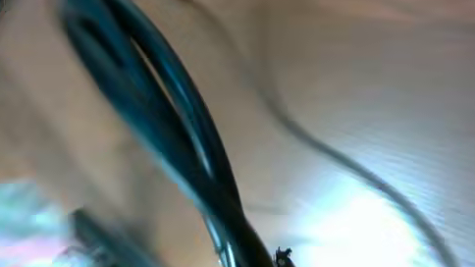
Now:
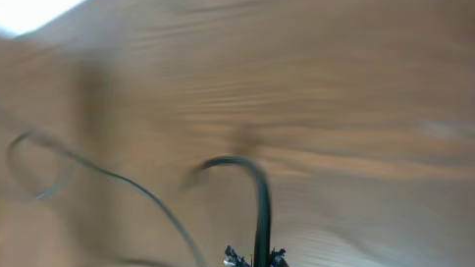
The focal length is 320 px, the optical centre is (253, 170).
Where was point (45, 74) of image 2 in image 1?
out of view
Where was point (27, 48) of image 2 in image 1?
out of view
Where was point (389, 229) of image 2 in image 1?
out of view
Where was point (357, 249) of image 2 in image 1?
out of view
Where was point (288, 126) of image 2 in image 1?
out of view
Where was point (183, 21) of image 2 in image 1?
out of view
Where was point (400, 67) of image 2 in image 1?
out of view
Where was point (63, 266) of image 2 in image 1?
[113, 130]
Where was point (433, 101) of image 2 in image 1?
out of view
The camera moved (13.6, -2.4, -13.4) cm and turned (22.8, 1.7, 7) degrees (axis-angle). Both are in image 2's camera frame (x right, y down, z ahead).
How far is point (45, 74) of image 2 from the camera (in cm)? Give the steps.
Same point in image 1: out of view, so can't triangulate
Estimated depth ~ 71.9 cm
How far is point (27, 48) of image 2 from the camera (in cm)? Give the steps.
Same point in image 1: out of view, so can't triangulate
Estimated depth ~ 80.0 cm
